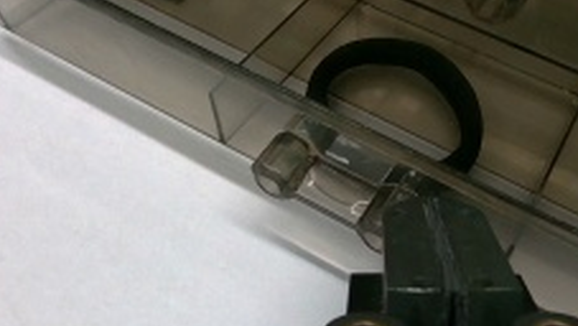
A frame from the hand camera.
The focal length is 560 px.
With the point at (319, 294) set to zero depth, the point at (26, 64) sits at 5 centimetres.
Between the point at (26, 64) and the point at (319, 294), the distance is 11 centimetres.
In the comparison between the point at (436, 92) and the point at (350, 243), the closer to the camera is the point at (350, 243).
Seen from the camera, the point at (29, 243) lies at a depth of 13 centimetres.
The point at (332, 67) sits 14 centimetres from the camera.
The distance from the camera to the point at (444, 143) is 13 centimetres.
distance from the point at (332, 67) to the point at (29, 243) is roughly 8 centimetres
